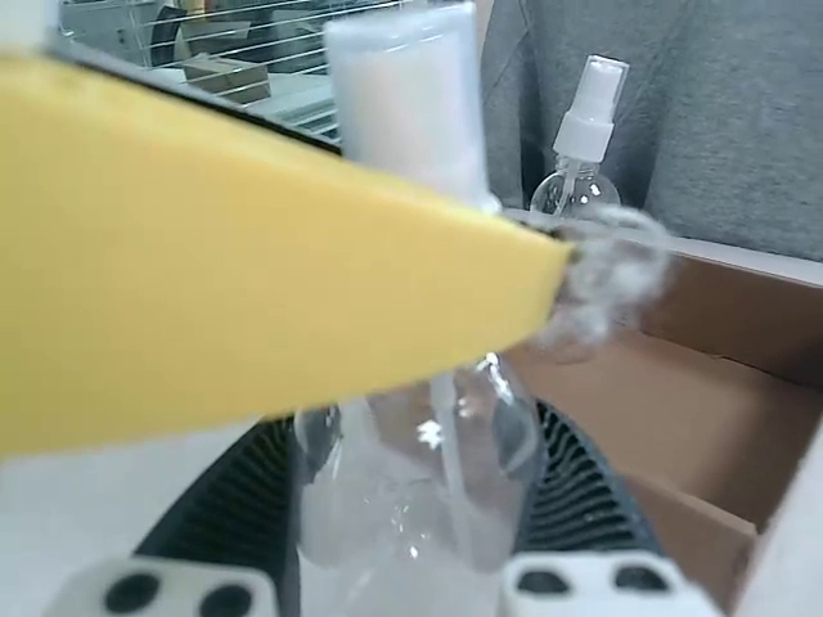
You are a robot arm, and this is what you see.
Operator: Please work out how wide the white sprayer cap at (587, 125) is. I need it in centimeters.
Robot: About 1.8 cm across.
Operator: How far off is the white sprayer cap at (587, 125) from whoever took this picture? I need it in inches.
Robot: It's roughly 10.2 in from the lens.
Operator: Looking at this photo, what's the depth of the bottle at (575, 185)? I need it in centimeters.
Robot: Somewhere near 27.7 cm.
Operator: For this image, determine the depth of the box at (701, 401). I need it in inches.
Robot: Depth: 11.7 in.
